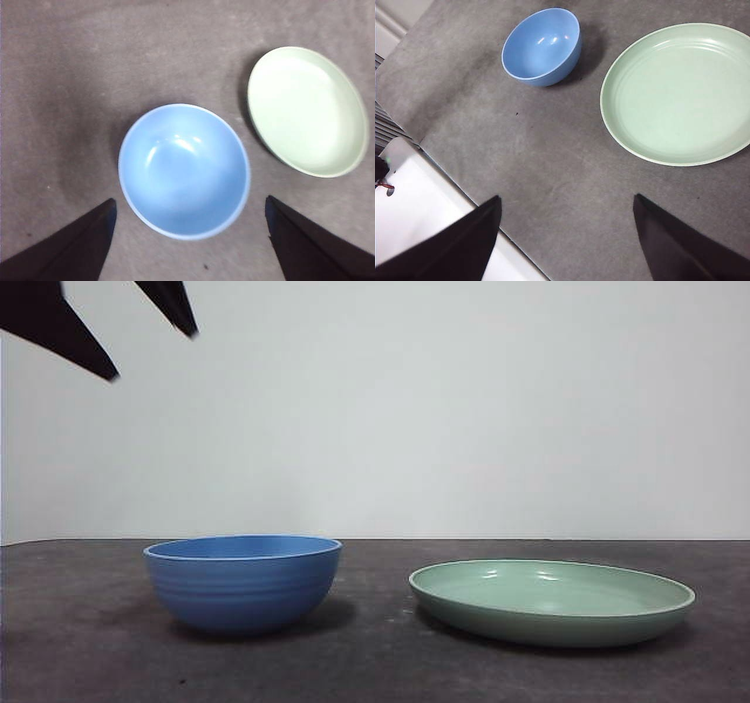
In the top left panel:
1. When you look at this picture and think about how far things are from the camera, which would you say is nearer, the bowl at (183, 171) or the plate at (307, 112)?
The bowl
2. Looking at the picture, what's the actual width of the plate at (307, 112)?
0.204 m
